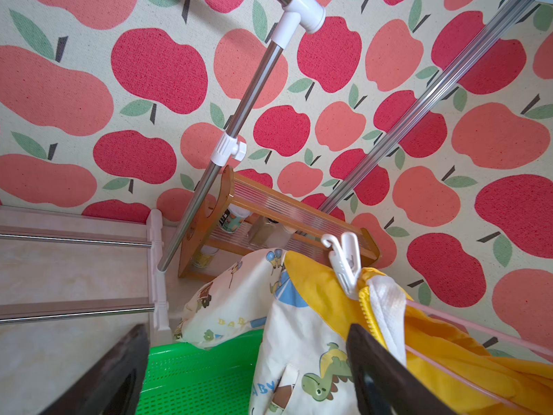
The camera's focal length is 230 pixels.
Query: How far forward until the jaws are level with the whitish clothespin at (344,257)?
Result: 104 millimetres.
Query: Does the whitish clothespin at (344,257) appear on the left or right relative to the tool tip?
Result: Right.
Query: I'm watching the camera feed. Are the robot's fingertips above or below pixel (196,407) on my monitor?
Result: Above.
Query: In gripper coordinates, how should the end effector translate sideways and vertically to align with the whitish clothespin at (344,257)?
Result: 86 millimetres right and 47 millimetres down.
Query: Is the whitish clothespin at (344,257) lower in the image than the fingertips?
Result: No.
